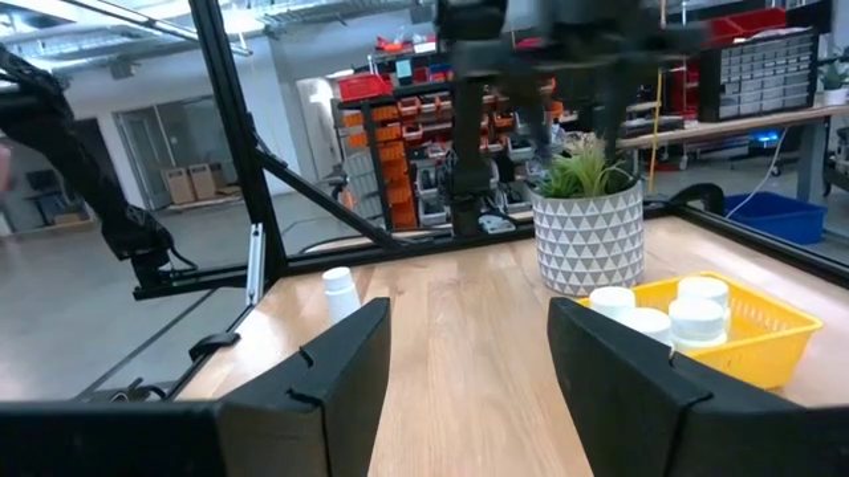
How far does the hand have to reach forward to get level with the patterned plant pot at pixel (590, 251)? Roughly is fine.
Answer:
The forward offset of the patterned plant pot at pixel (590, 251) from the gripper's fingertips along the tool axis is 0.37 meters.
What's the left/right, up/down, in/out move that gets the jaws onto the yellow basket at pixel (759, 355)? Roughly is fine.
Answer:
In the tool frame, the yellow basket at pixel (759, 355) is offset from the fingertips by 0.23 meters right, 0.13 meters down and 0.16 meters forward.
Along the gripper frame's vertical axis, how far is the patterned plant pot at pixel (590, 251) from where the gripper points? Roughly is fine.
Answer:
In the gripper frame, the vertical correction needed to align with the patterned plant pot at pixel (590, 251) is 0.13 meters down.
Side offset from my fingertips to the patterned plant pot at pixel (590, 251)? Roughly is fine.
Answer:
The TCP must translate sideways to align with the patterned plant pot at pixel (590, 251), by 0.18 meters right.
